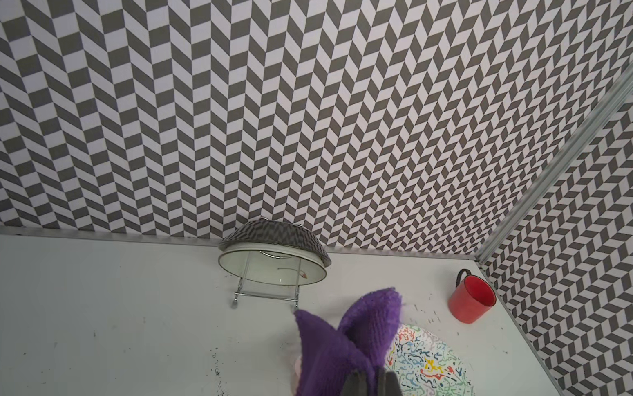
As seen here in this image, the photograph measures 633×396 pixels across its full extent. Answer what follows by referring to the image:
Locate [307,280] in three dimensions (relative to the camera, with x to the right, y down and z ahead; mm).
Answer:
(-13, 153, 532)

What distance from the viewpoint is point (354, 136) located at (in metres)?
0.544

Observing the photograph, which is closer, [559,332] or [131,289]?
[131,289]

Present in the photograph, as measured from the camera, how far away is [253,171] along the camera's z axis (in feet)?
1.834

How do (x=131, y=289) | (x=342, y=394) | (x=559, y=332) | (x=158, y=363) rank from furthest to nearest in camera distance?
(x=559, y=332), (x=131, y=289), (x=158, y=363), (x=342, y=394)

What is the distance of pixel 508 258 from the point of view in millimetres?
789

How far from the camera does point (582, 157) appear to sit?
0.637 meters

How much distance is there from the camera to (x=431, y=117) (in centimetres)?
54.5

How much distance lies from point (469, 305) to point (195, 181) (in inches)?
25.95

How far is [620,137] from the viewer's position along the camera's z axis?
1.879ft

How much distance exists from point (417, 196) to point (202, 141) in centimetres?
48.8

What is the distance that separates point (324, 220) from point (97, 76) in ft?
1.491

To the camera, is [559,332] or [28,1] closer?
[28,1]

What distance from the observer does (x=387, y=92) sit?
1.647 ft

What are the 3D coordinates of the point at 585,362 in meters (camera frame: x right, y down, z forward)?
(0.652, 0.370, 0.574)

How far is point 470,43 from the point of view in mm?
472

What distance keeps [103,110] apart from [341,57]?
14.67 inches
